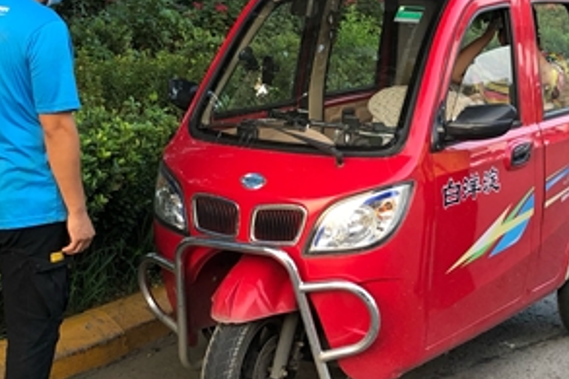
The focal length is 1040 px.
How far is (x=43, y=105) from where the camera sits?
370 centimetres

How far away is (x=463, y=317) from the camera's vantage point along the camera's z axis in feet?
14.6

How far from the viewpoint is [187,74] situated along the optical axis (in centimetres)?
814

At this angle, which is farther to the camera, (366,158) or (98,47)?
(98,47)

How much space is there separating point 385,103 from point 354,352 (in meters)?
1.10

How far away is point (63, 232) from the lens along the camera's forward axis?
3.94 meters

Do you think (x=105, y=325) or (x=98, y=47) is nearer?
(x=105, y=325)

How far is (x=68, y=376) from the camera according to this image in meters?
5.00

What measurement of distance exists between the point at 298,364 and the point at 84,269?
5.16 ft

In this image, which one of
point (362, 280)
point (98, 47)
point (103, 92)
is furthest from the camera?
point (98, 47)

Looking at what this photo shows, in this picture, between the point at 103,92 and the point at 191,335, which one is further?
the point at 103,92

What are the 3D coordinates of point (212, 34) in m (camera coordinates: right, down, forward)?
(-0.73, -1.58, 10.65)

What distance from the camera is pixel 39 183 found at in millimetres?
3837

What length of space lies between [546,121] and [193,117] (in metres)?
1.68

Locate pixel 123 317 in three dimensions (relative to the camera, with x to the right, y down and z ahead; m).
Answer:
(-0.79, 0.63, 5.33)

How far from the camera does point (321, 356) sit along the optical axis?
4057 millimetres

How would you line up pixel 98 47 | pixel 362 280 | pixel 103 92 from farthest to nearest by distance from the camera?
pixel 98 47
pixel 103 92
pixel 362 280

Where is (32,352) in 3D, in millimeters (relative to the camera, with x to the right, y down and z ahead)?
(-902, 583, 3919)

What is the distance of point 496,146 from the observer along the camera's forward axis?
4.52m

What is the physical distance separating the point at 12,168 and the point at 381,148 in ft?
4.65

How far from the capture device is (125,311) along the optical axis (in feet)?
17.7

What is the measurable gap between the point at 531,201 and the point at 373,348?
1.18 meters

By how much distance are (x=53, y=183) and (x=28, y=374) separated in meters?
0.69
